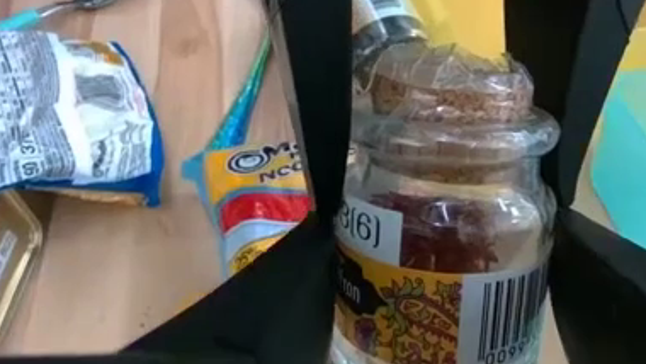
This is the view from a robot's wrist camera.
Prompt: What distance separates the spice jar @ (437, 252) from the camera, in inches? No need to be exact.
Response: 3 in or so.

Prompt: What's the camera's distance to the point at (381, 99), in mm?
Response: That's 90 mm.

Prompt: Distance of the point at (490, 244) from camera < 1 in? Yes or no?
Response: no

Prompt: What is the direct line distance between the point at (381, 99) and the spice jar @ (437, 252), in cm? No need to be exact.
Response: 3 cm

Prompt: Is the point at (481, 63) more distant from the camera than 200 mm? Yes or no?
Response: no

